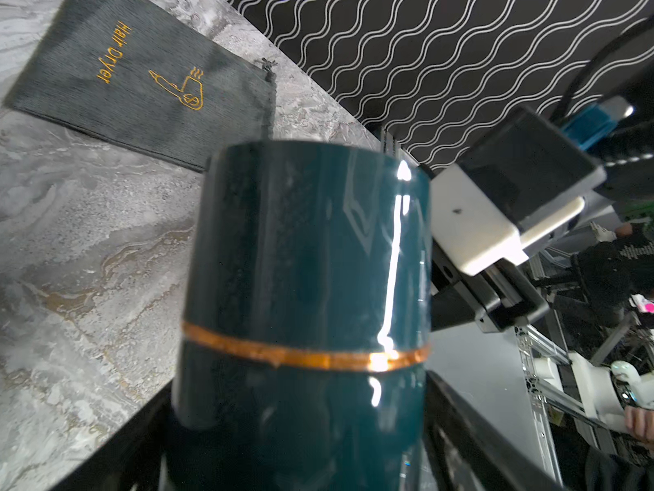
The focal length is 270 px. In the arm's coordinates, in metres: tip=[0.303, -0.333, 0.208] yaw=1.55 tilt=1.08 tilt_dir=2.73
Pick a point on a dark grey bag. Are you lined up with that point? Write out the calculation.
Dark grey bag: pixel (124, 75)
Where the gripper would land if lowered straight down: (311, 387)
Error right in the image ~ -0.119 m
Error up in the image ~ 0.285 m
Image right, in the arm's axes = (cos(yaw), sin(yaw)) = (cos(1.55), sin(1.55)) = (0.021, 1.000)
Image up, in the arm's axes = (-sin(yaw), cos(yaw)) = (-1.000, 0.021)
Move = error right * image right + error up * image up = -0.119 * (0.021, 1.000) + 0.285 * (-1.000, 0.021) = (-0.287, -0.113) m
New position = tip + move = (0.303, -0.333) + (-0.287, -0.113) = (0.016, -0.446) m
Distance to move = sqrt((-0.287)**2 + (-0.113)**2) = 0.308 m
Lined up (within 0.02 m)? 0.308 >= 0.02, so no
